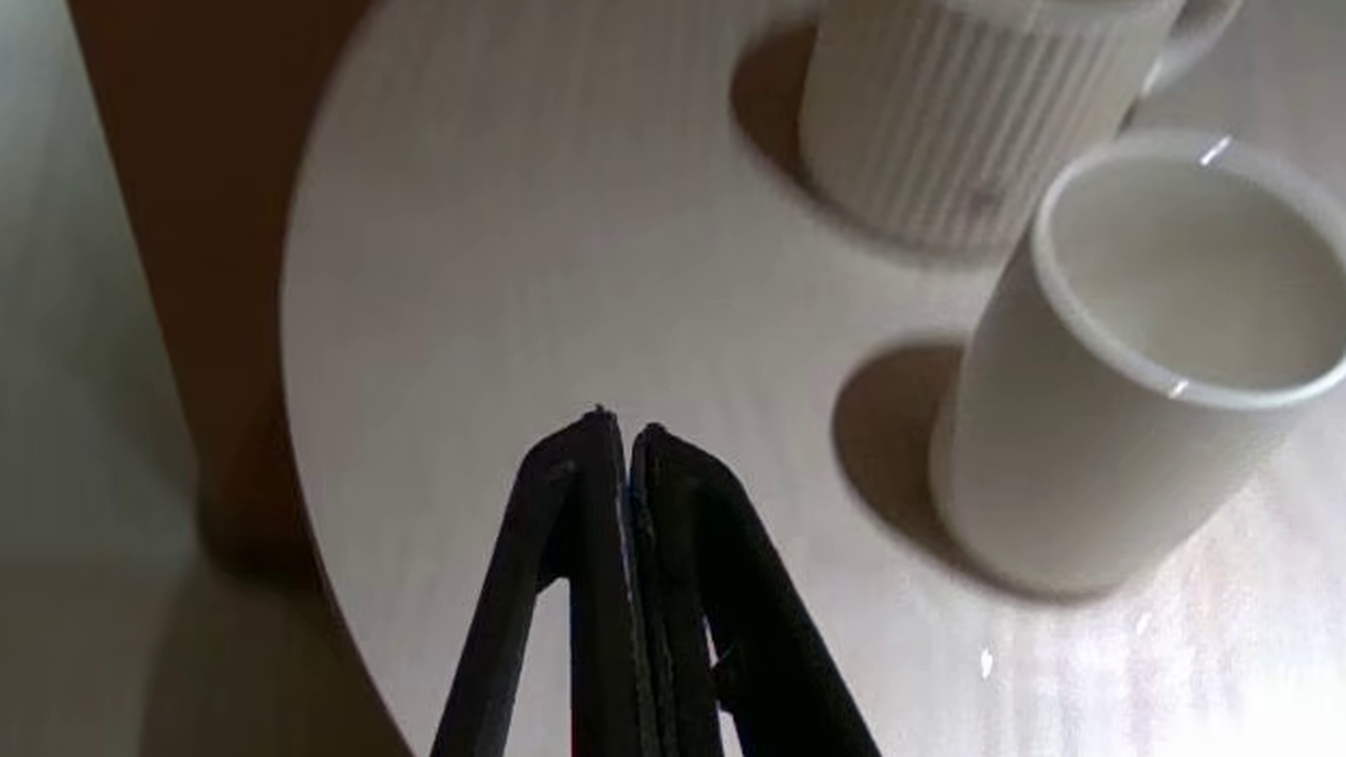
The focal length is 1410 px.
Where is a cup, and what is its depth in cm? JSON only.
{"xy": [1146, 369], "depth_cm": 29.5}
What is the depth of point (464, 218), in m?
0.434
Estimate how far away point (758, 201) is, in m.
0.442
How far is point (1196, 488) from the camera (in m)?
0.324
